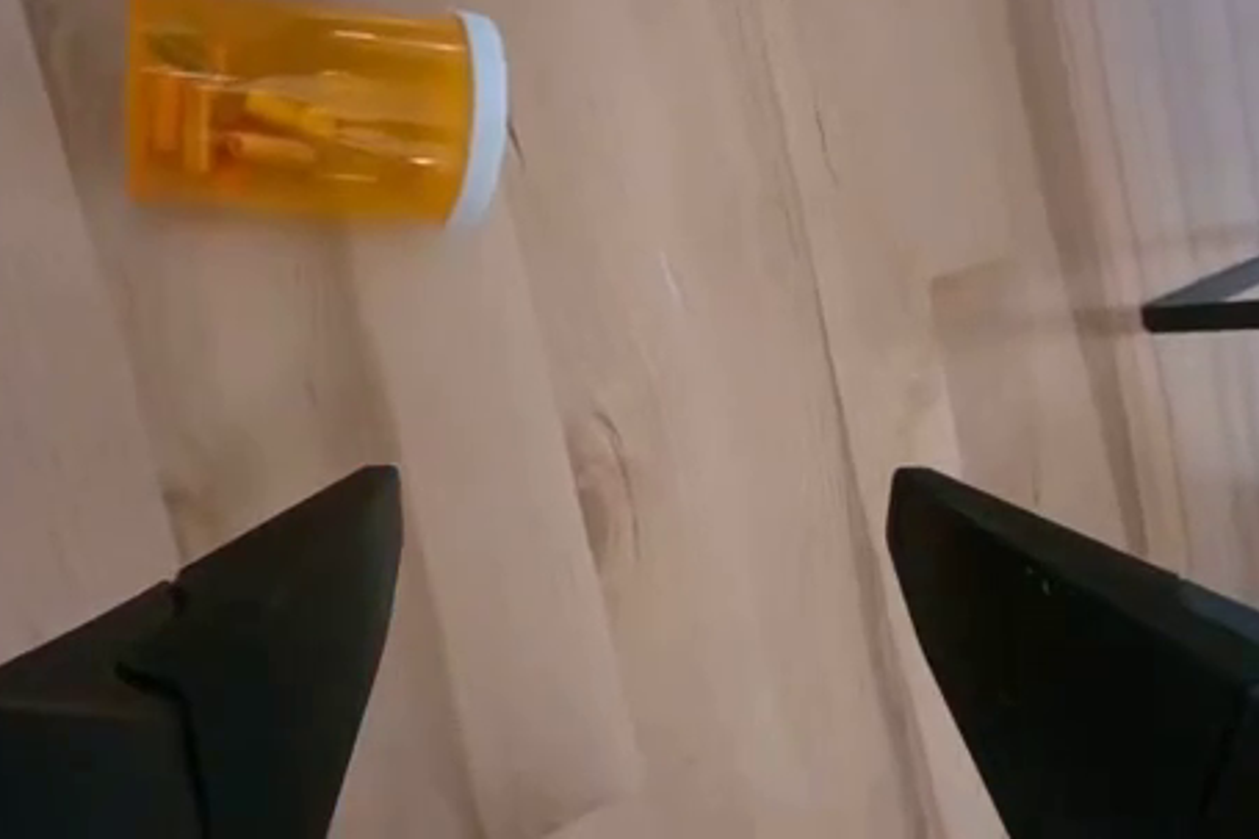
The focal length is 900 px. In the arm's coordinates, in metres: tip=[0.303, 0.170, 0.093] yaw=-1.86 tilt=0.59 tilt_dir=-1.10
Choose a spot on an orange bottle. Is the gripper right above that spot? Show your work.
Orange bottle: at (316, 112)
Where the gripper would land: (413, 440)
Error right in the picture ≈ -0.026 m
Error up in the picture ≈ 0.065 m
Picture right, in the arm's axes = (cos(yaw), sin(yaw)) = (cos(-1.86), sin(-1.86)) = (-0.285, -0.958)
Picture up, in the arm's axes = (-sin(yaw), cos(yaw)) = (0.958, -0.285)
Move = error right · picture right + error up · picture up = -0.026 · (-0.285, -0.958) + 0.065 · (0.958, -0.285) = (0.070, 0.006) m
Goal = tip + move = (0.303, 0.170) + (0.070, 0.006) = (0.373, 0.176) m
Distance to move = √(0.070² + 0.006²) = 0.070 m
Lined up (within 0.02 m)? 0.070 ≥ 0.02, so no
